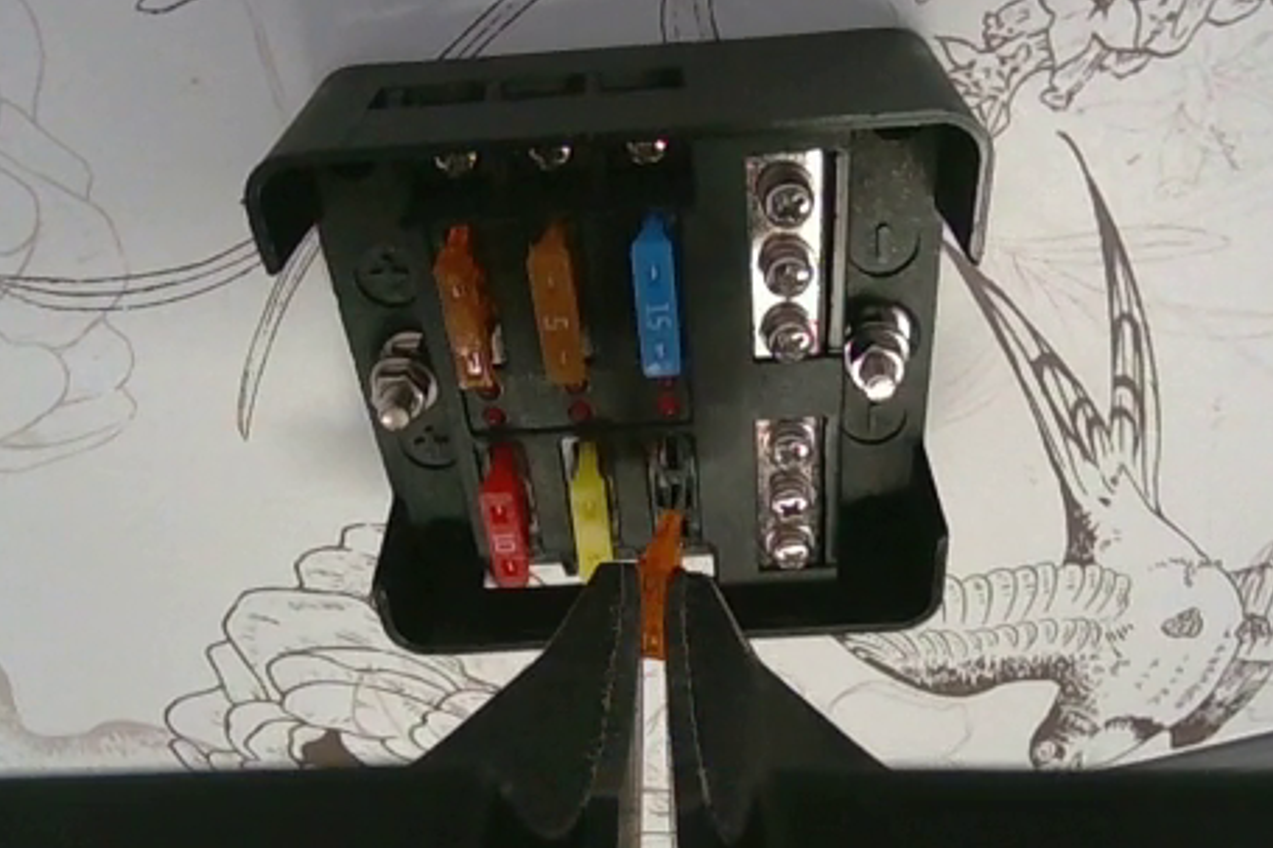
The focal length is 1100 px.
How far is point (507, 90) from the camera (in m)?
0.140
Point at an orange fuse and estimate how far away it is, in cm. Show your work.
Pixel: (546, 264)
Opposite edges: (545, 234), (567, 387)
Size in the image = √((567 − 545)² + (387 − 234)²) = 155 px
Physical size ≈ 2.0 cm
Distance from the camera = focal length × physical size / size in the image = 1100 × 2.0 / 155 = 14.2 cm
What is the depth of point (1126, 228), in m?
0.168
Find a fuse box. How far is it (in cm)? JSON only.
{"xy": [633, 272], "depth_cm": 14.2}
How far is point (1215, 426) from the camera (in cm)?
19.2
